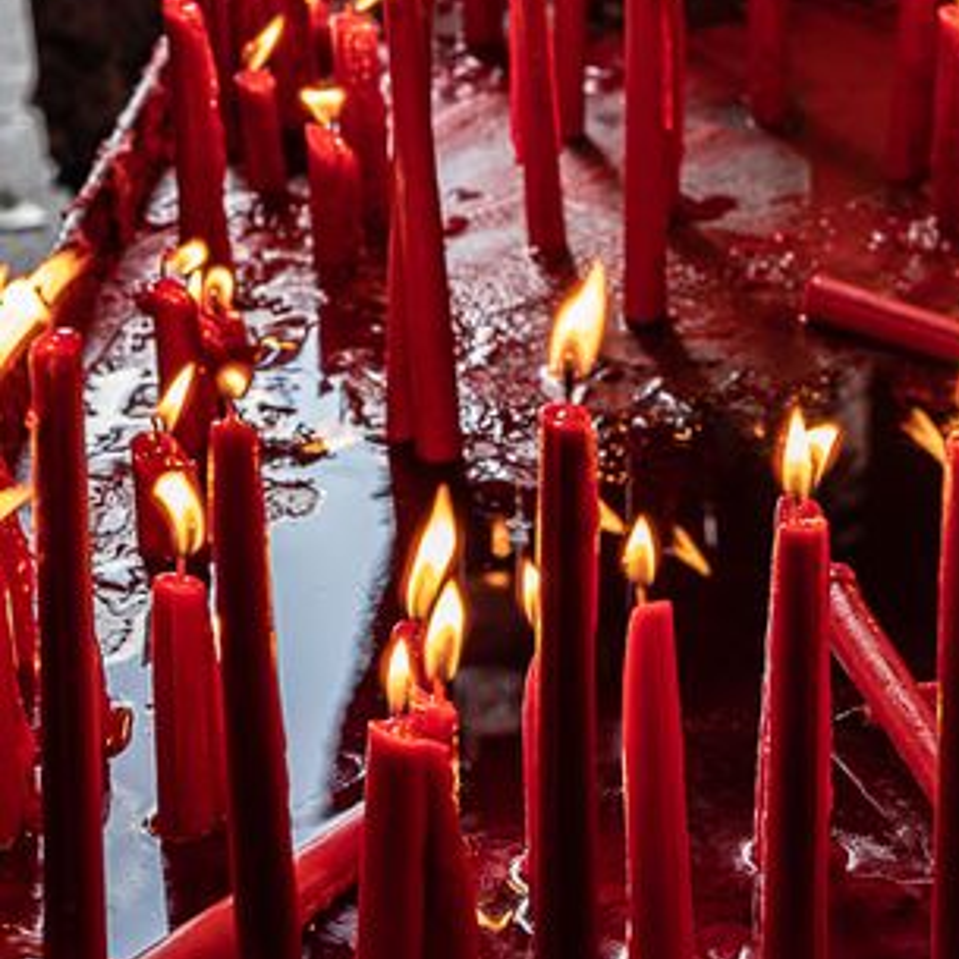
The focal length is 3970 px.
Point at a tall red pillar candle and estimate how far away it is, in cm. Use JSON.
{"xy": [70, 693], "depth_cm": 129.2}
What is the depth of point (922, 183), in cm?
214.8
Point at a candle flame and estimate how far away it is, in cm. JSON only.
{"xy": [432, 558], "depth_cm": 139.1}
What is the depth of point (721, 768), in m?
1.573
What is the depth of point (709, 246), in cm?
206.4
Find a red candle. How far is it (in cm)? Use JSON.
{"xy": [567, 696], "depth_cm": 127.8}
